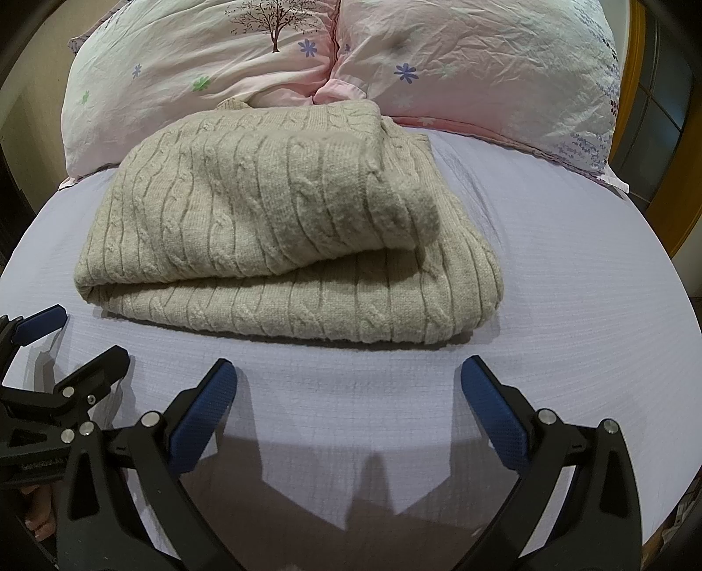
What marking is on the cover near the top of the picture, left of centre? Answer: It has a dark, bare-branched tree printed on it, with small flower shapes nearby.
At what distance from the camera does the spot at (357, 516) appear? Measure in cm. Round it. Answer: 7 centimeters
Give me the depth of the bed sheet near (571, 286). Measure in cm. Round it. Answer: 12 centimeters
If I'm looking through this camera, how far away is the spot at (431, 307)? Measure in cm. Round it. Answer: 10 centimeters
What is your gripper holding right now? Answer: My gripper isn't holding anything; its jaws are open and empty.
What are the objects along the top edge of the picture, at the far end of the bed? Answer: They are pillows in pale pink and white covers.
